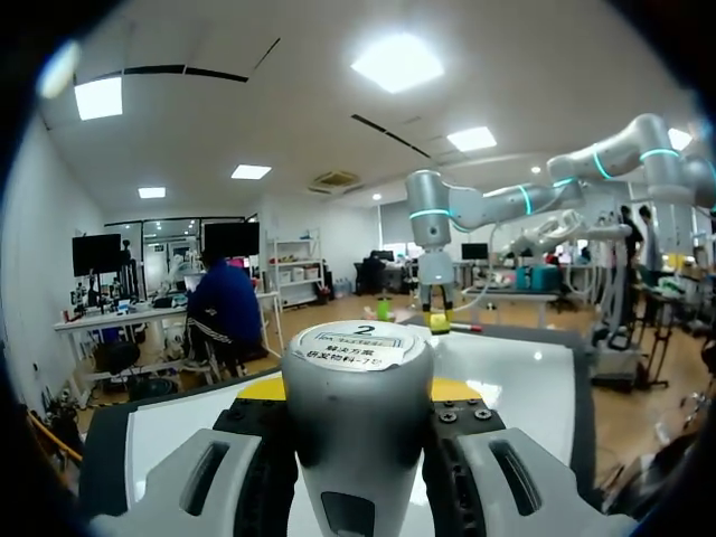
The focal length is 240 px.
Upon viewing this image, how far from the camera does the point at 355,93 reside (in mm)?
1840

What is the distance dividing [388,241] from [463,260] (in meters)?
2.084

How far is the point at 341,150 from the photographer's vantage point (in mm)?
3160

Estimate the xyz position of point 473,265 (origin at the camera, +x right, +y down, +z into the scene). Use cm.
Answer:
(236.4, -24.6, 472.0)

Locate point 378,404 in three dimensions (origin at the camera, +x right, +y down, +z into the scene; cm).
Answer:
(0.4, 3.6, 6.0)

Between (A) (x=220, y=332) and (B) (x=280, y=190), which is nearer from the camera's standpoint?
(A) (x=220, y=332)

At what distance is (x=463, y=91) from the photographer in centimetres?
168.3

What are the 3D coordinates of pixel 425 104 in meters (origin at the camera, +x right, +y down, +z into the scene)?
(0.672, -1.880, 2.015)

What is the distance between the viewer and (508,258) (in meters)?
1.608

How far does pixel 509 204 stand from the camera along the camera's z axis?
541mm

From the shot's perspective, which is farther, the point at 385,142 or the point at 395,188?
the point at 395,188

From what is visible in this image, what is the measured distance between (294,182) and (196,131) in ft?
8.255

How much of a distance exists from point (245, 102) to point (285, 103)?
1.417 ft

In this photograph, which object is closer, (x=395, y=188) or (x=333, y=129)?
(x=333, y=129)

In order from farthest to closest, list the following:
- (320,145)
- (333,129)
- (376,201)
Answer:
(376,201)
(320,145)
(333,129)

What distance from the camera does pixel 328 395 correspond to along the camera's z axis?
0.061m

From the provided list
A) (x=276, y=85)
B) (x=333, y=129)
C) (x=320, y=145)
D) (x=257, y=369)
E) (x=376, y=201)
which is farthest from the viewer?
(x=376, y=201)

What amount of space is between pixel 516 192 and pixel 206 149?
351.3 cm

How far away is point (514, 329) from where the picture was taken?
0.673 metres

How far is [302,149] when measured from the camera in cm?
298.7

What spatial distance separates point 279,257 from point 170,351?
3.102m

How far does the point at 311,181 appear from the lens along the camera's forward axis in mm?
4379

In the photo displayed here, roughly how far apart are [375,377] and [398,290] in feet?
18.865
